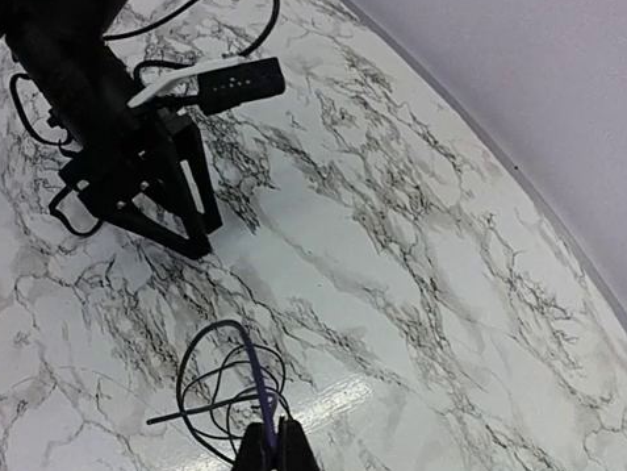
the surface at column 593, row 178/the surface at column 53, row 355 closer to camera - The surface at column 53, row 355
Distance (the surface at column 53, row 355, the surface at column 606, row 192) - 582 mm
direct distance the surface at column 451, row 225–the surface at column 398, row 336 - 141 mm
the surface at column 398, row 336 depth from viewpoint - 395 mm
